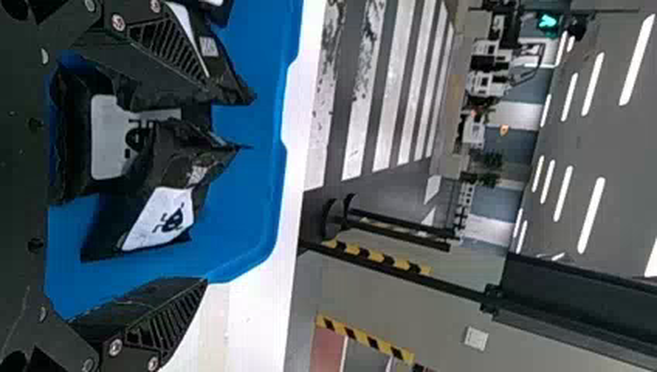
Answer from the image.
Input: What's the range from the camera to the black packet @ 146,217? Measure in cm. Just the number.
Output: 23.8
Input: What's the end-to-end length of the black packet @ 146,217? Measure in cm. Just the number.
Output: 11.0
